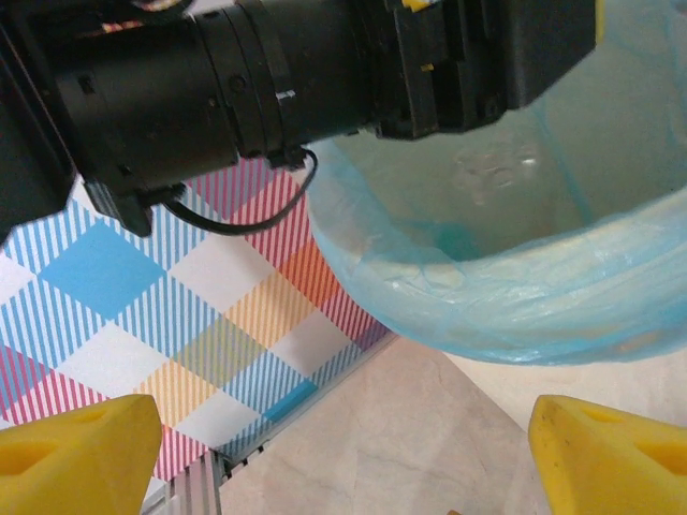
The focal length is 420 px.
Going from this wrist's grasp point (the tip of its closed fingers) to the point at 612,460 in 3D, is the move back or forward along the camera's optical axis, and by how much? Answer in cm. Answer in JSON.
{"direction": "back", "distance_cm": 2.6}

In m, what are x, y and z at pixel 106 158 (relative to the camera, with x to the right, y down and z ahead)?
(-0.074, -0.032, 0.134)

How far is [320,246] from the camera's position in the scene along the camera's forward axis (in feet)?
0.759

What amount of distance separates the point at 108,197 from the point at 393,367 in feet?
1.432

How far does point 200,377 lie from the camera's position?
1.804 feet

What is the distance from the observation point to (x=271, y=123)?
14.7 cm

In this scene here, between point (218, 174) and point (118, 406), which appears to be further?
point (218, 174)

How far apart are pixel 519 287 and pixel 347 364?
0.505 m

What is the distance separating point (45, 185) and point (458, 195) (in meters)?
0.285

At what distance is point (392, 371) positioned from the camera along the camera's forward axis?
0.521 meters

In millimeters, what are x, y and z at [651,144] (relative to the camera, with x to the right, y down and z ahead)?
(220, -81, 295)

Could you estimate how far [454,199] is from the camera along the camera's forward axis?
1.097ft

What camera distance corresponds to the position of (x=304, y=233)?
50.3 cm

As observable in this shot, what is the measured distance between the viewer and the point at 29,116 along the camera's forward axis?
11.4cm

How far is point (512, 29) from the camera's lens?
0.435ft

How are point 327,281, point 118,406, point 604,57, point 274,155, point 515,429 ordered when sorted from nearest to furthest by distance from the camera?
1. point 118,406
2. point 274,155
3. point 604,57
4. point 515,429
5. point 327,281

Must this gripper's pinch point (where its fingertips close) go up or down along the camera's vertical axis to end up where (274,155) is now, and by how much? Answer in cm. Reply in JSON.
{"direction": "up", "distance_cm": 7.5}

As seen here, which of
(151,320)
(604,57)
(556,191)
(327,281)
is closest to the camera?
(604,57)

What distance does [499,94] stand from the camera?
5.74 inches

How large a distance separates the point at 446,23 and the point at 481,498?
39.0cm

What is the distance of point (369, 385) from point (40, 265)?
0.386 m

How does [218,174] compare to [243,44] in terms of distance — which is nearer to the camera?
[243,44]

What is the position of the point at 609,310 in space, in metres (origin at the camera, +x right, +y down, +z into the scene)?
(0.096, 0.018, 0.149)

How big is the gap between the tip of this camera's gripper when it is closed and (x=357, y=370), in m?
0.477

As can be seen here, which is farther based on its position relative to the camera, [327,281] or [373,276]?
[327,281]

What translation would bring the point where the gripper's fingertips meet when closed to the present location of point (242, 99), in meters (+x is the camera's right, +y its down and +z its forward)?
(-0.034, -0.089, 0.048)

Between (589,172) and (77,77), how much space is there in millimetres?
340
